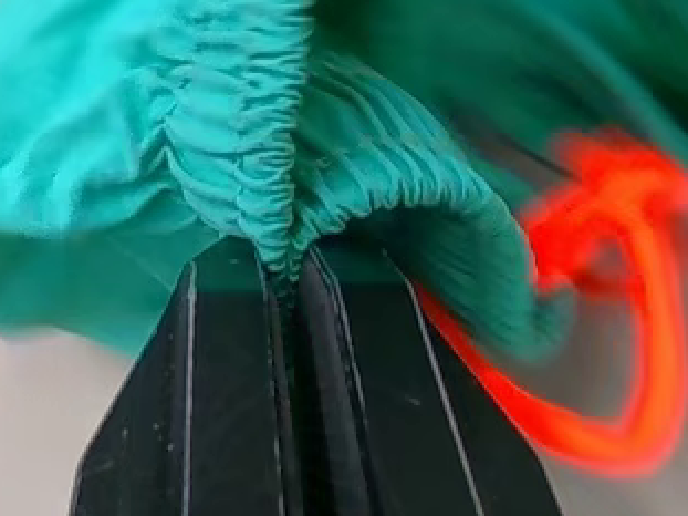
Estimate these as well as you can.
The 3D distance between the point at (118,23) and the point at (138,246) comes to 32 millimetres.
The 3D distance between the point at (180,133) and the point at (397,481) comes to 47 millimetres.
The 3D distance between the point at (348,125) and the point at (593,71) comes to 64 millimetres.
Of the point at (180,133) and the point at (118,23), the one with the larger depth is the point at (118,23).
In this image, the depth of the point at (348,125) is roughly 97 millimetres.
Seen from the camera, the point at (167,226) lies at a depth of 114 millimetres.
